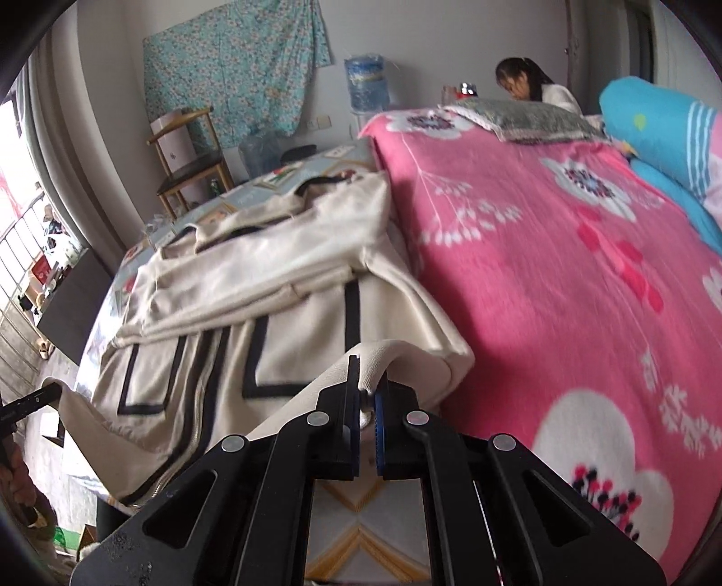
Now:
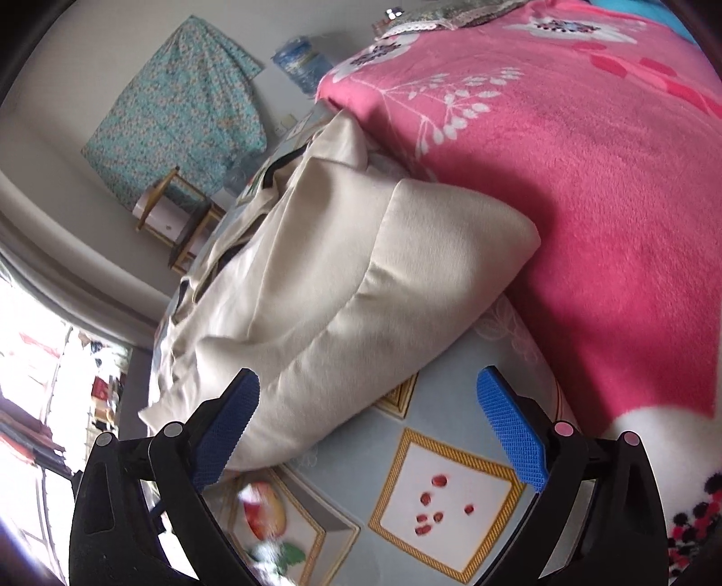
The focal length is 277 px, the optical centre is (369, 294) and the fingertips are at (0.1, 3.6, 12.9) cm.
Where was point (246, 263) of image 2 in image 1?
[259, 247]
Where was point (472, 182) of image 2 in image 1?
[442, 282]
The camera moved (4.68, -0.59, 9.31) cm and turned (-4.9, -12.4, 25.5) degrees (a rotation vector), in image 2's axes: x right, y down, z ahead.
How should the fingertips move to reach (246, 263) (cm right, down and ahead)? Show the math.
Match in image 1: (259, 247)
Lens distortion: small
With the camera's turn undone = (259, 247) rotated by (4.9, 12.4, -25.5) degrees = (308, 264)
Disparity in x = 308 - 246 = 62 px
Pixels from centre = 308 - 369 = -61 px
Depth = (focal length · move right - pixels from centre · move ahead) / disparity = (277 · 4.68 - (-61) · 9.31) / 62 = (1296.36 - (-567.91)) / 62 = 1864.27 / 62 = 30.1 cm
Right of the camera ≈ -14.4 cm
Down from the camera ≈ -3.7 cm
Offset = (right, down, depth) - fingertips = (-14.4, -3.7, 30.1) - (0.1, 3.6, 12.9) = (-14.5, -7.3, 17.2) cm
Between the fingers? no
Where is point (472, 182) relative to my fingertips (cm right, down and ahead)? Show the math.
Match in image 1: (442, 282)
Lens distortion: too large to triangulate
Depth ≈ 16.9 cm
Right of the camera ≈ 7.0 cm
Down from the camera ≈ -7.7 cm
Offset = (right, down, depth) - fingertips = (7.0, -7.7, 16.9) - (0.1, 3.6, 12.9) = (6.9, -11.3, 4.0) cm
Between the fingers? no
